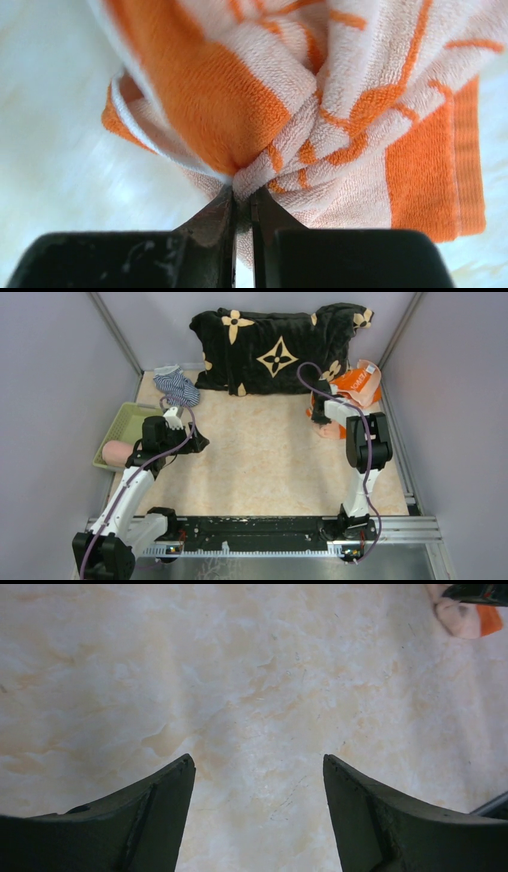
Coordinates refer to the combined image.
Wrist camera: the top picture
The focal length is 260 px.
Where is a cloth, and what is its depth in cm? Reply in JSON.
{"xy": [359, 121], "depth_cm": 12.5}
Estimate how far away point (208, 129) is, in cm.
11.9
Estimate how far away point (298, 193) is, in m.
0.141
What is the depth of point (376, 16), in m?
0.115
